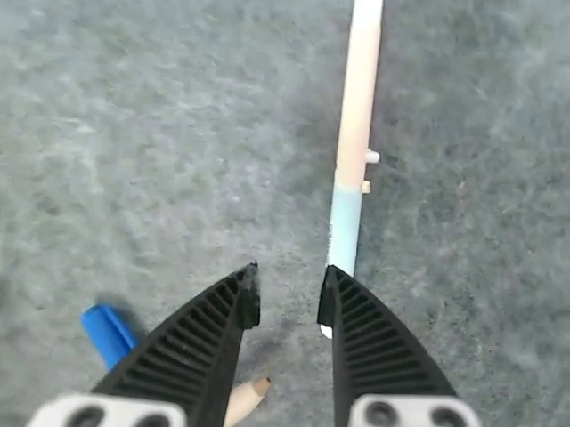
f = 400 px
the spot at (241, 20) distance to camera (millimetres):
173
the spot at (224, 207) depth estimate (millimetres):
178
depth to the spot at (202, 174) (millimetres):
178
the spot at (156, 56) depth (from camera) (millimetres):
179
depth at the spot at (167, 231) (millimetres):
181
